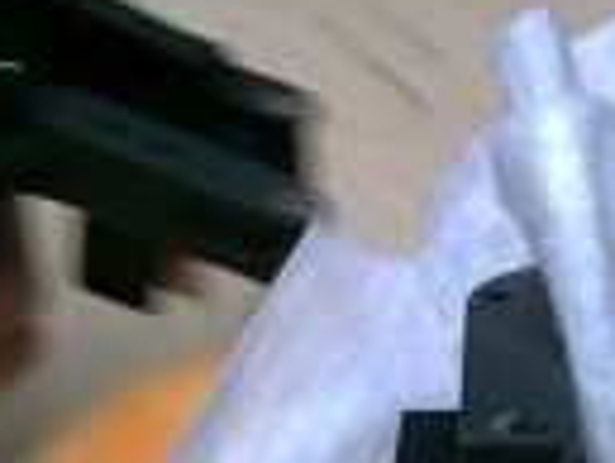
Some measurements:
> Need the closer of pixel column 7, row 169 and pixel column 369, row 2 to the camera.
The nearer one is pixel column 7, row 169.
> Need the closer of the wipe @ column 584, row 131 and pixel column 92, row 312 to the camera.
The nearer one is the wipe @ column 584, row 131.
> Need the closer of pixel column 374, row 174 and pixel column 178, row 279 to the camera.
The nearer one is pixel column 178, row 279.
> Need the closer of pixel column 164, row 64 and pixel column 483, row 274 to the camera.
The nearer one is pixel column 483, row 274.
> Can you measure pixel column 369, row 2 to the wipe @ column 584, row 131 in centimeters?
About 35.9 cm apart.
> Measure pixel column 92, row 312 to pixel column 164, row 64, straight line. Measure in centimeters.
Estimated: 14.5 cm.
